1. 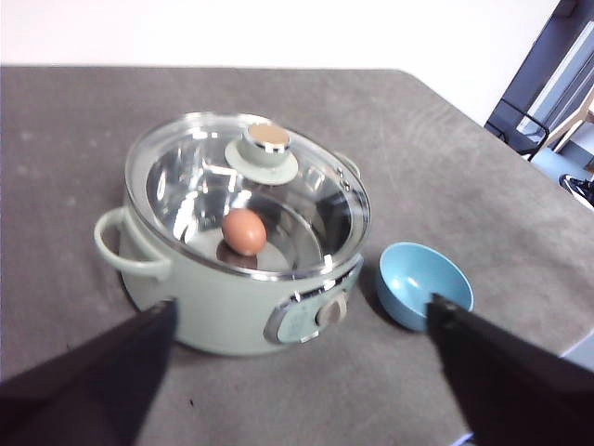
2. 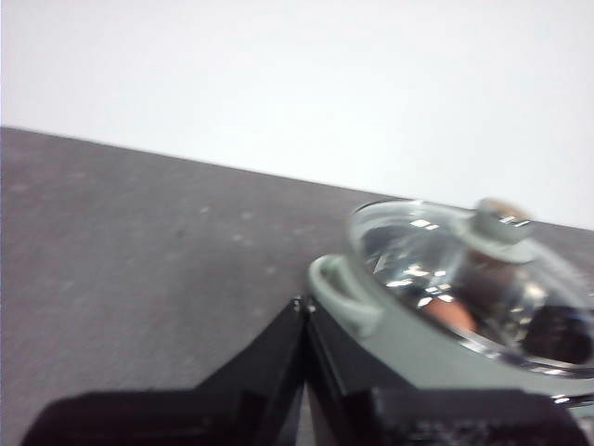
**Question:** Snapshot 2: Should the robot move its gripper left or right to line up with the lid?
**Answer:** Right

